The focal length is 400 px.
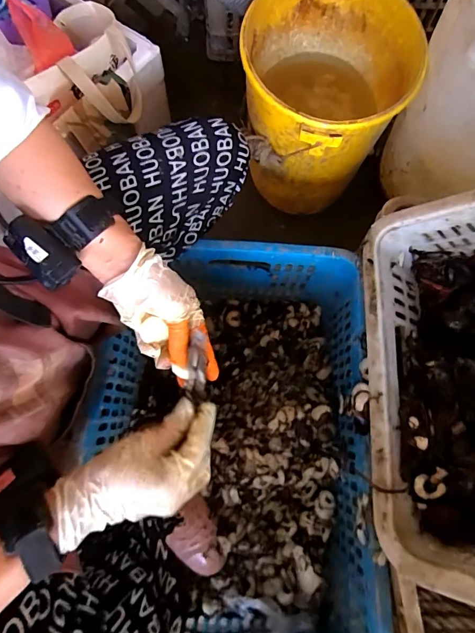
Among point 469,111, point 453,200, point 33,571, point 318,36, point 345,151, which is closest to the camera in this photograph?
point 33,571

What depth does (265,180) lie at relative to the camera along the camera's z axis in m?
0.77

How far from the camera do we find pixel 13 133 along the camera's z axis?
334 mm

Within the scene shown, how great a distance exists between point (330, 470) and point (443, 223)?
38.0cm

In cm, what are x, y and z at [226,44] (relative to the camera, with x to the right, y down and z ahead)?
(-2.6, -68.8, 89.1)

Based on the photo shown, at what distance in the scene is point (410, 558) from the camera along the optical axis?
401 mm

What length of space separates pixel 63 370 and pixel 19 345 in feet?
0.26

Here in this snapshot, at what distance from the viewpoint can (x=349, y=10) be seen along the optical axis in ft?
2.10

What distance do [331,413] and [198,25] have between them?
1.02 metres

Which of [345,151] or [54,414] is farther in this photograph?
[345,151]

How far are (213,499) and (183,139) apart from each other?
1.713 ft

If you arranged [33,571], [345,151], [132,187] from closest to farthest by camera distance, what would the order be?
[33,571]
[132,187]
[345,151]

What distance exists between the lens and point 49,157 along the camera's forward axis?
1.161ft

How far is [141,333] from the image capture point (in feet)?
1.39

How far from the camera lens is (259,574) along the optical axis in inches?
27.01

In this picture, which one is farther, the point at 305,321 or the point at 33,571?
the point at 305,321

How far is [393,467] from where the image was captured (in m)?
0.43

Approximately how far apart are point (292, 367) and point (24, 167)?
48.1 cm

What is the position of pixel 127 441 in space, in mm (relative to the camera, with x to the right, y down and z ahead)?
(-98, 104, 393)

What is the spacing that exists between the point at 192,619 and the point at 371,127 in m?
0.76

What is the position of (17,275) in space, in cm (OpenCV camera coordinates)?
(-21.4, -4.6, 39.6)

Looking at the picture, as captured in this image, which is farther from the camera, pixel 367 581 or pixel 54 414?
pixel 367 581

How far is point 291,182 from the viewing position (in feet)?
2.36
